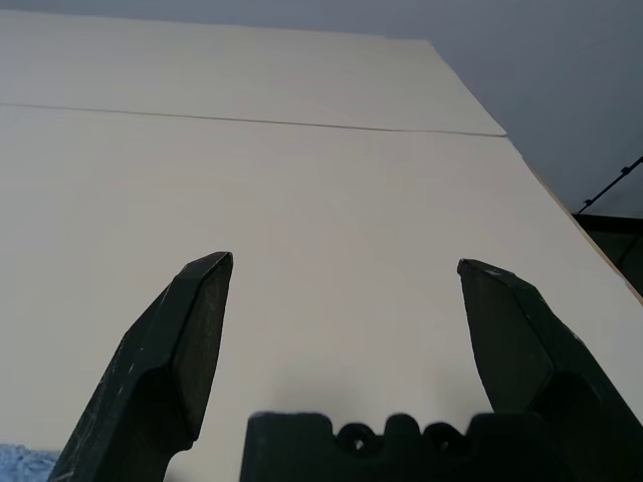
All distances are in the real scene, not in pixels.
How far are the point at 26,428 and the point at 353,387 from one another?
148mm

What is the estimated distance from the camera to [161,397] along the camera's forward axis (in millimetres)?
73

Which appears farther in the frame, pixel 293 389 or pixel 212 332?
pixel 293 389

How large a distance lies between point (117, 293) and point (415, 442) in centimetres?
22.5

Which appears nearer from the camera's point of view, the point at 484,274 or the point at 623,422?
the point at 623,422

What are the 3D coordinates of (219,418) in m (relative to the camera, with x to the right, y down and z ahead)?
(-0.044, 0.081, 0.180)

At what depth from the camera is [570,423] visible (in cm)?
7.3

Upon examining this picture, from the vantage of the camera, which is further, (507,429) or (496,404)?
(496,404)

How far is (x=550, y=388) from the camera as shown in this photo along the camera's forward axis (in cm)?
7.5

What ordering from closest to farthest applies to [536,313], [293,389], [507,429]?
[507,429] → [536,313] → [293,389]

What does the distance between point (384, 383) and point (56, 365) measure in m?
0.165

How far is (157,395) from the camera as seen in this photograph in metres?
0.072

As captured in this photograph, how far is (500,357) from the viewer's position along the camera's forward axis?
0.312 feet

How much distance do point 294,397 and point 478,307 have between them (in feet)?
0.367

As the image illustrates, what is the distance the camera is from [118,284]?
0.800 ft

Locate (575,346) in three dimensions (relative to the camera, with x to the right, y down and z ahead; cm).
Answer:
(5.2, 2.1, 7.8)

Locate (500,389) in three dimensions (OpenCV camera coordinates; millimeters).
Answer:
(44, 35, 94)

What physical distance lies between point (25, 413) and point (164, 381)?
0.158 meters

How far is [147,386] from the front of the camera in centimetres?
6.9

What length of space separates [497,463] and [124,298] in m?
0.228

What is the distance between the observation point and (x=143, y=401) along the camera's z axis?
0.068 m

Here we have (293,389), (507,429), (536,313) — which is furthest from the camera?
(293,389)

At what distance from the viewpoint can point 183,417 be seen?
8.0cm
